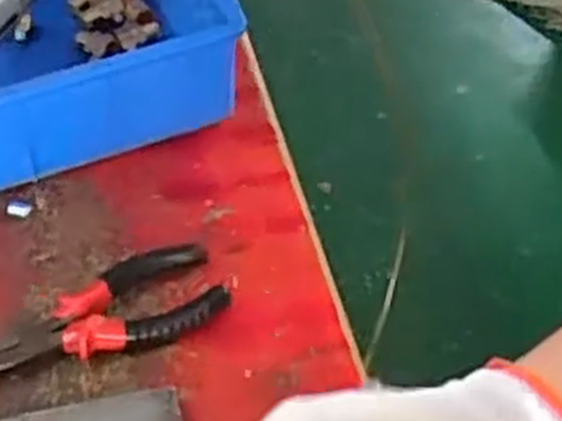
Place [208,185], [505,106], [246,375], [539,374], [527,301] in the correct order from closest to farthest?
1. [539,374]
2. [246,375]
3. [208,185]
4. [527,301]
5. [505,106]

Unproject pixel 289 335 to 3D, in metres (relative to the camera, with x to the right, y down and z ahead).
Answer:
(0.005, 0.068, 0.532)

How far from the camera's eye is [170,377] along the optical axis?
20.11 inches

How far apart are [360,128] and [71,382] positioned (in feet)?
4.00

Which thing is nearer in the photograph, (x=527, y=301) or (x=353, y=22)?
(x=527, y=301)

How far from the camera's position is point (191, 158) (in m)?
0.61

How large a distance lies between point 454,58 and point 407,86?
4.84 inches

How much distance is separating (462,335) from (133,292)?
0.90m

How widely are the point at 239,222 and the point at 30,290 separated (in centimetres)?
12.9

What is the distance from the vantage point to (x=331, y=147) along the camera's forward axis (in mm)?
1649

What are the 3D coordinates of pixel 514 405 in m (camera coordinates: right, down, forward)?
(0.080, 0.066, 0.336)

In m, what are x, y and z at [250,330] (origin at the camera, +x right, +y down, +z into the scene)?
(-0.017, 0.065, 0.534)

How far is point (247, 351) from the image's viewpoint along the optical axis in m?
0.52

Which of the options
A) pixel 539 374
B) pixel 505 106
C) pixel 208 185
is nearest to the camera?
pixel 539 374

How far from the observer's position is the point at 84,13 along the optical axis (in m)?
0.68

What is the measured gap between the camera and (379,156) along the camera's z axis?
5.354 ft

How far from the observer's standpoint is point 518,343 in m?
1.37

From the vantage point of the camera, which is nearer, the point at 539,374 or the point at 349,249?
the point at 539,374

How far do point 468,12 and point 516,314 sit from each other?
73.8 centimetres

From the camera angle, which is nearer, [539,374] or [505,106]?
[539,374]

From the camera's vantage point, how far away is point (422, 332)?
1.37 metres

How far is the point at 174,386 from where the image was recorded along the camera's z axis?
1.669ft

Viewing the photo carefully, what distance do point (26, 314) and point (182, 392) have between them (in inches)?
3.93
